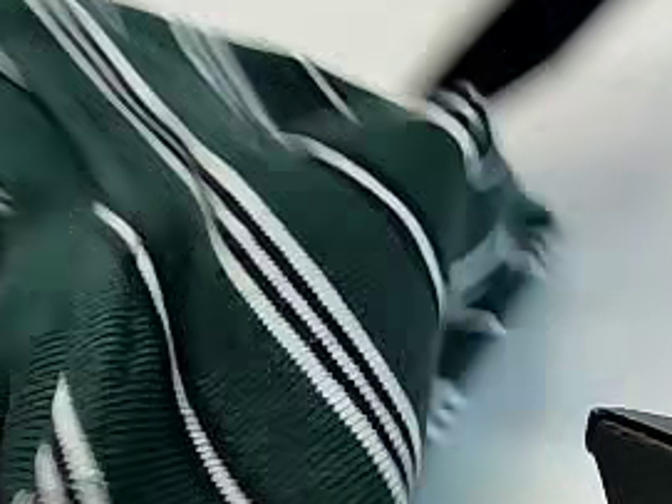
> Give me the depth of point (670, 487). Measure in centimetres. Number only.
8.2
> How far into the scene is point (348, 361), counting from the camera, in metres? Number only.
0.100
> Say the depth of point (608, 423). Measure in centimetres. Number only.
9.2
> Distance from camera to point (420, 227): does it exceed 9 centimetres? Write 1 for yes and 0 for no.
1
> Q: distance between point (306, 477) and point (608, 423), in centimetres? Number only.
3.7
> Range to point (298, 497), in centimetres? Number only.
8.6
